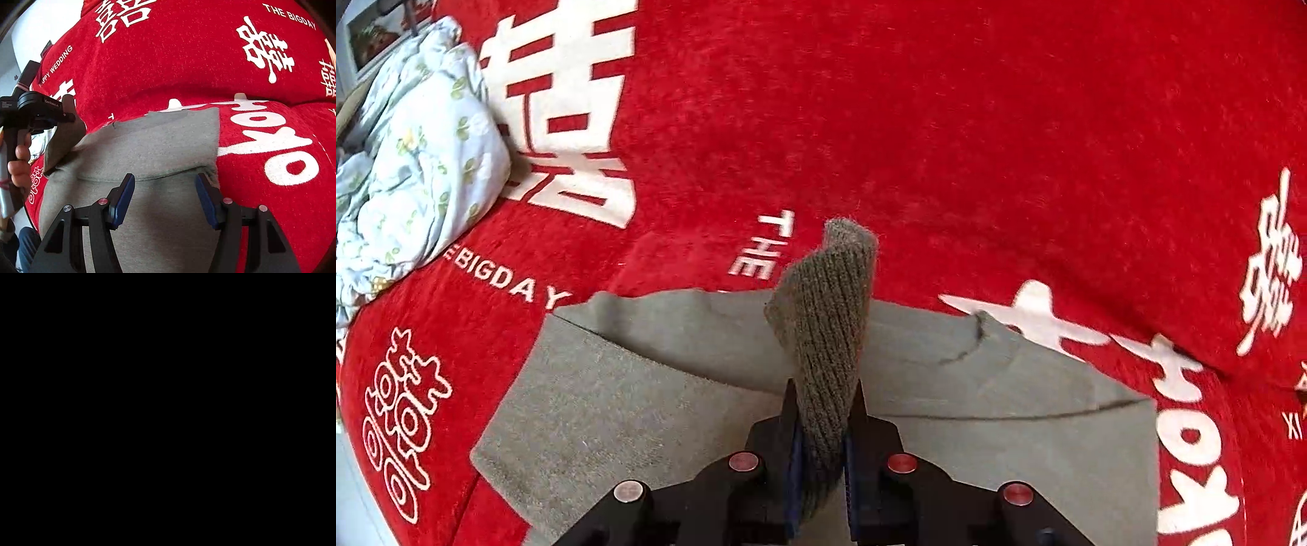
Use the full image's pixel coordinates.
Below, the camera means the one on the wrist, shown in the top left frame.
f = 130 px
The range offset of pixel 184,73 beyond pixel 103,176 is 8.1 centimetres.
From the viewpoint of this photo, the lifted sleeve near 63,145 is 21.4 centimetres away.
In camera coordinates, the red blanket near 210,63 has a depth of 24.8 centimetres.
The depth gap between pixel 173,250 and the farther pixel 171,37 is 15.5 centimetres.
Pixel 79,96 is at a depth of 44.5 centimetres.
The lifted sleeve near 63,145 lies at a distance from the red blanket near 210,63 of about 37.8 centimetres.
Pixel 123,91 lies at roughly 36.1 centimetres from the camera.
